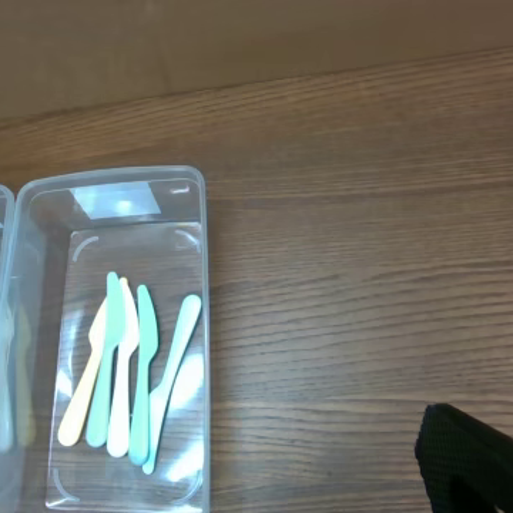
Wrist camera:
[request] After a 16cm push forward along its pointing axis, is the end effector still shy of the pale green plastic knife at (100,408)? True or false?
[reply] True.
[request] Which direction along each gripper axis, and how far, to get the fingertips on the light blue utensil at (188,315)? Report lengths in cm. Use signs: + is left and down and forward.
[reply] [+0.6, +18.1, +33.2]
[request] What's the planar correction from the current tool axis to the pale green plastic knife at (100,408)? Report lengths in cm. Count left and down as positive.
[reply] [+9.3, +25.5]
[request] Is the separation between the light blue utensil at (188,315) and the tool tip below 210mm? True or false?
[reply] False.
